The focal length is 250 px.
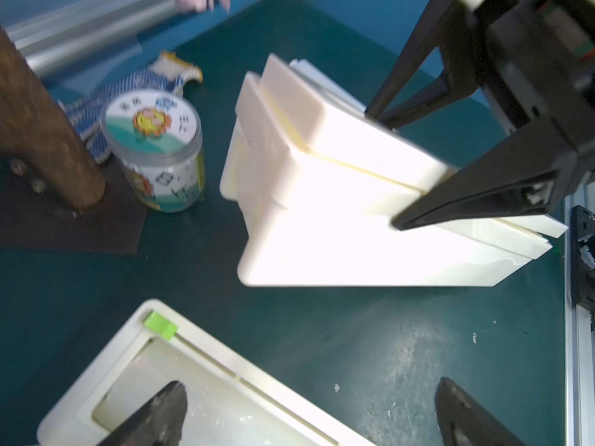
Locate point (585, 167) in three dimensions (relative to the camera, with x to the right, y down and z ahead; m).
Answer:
(0.122, -0.022, 0.100)

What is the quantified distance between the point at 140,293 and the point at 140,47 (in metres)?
0.342

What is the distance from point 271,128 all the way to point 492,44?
4.69 inches

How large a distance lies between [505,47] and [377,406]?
0.275 m

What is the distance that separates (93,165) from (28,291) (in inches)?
4.81

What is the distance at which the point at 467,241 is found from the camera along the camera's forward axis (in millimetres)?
188

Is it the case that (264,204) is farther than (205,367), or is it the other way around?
(205,367)

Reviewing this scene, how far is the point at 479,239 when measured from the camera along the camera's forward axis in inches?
7.60

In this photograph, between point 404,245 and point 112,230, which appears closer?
point 404,245

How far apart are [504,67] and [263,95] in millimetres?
122

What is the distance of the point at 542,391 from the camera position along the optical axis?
267 mm

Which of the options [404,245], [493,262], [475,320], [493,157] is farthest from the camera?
[475,320]

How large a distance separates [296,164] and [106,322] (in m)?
0.246

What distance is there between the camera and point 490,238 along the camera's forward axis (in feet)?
0.650

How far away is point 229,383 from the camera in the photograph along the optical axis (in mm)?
171

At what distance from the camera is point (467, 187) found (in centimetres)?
11.7

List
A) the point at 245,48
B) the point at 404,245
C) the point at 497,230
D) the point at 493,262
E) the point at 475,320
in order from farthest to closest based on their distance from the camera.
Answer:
the point at 245,48
the point at 475,320
the point at 493,262
the point at 497,230
the point at 404,245

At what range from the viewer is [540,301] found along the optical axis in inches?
12.72

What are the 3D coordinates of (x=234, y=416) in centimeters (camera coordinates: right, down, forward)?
(-4.3, 12.4, 16.5)

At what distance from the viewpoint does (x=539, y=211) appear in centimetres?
13.0

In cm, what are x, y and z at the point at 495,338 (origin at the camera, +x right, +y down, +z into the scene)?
(24.5, 13.4, 28.8)

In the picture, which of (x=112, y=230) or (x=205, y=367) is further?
(x=112, y=230)

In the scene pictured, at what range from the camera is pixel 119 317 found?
0.782 ft
